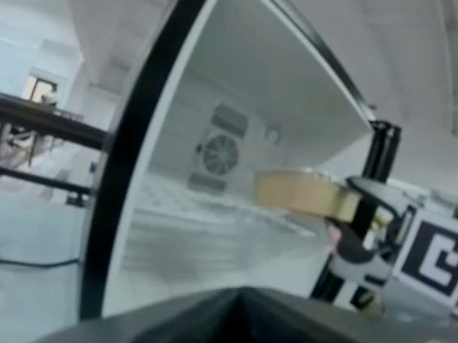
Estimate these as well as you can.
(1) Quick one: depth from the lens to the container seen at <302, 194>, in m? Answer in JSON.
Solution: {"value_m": 0.214}
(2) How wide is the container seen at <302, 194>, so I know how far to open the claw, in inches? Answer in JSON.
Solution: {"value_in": 1.9}
